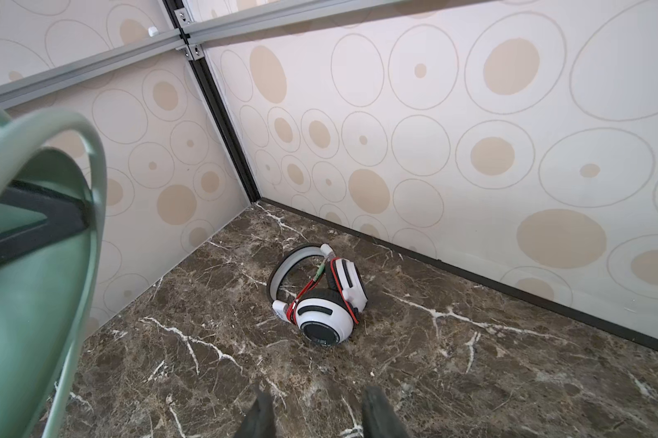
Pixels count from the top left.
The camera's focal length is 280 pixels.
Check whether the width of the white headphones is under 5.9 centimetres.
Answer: no
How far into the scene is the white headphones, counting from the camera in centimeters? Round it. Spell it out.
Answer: forty-three centimetres
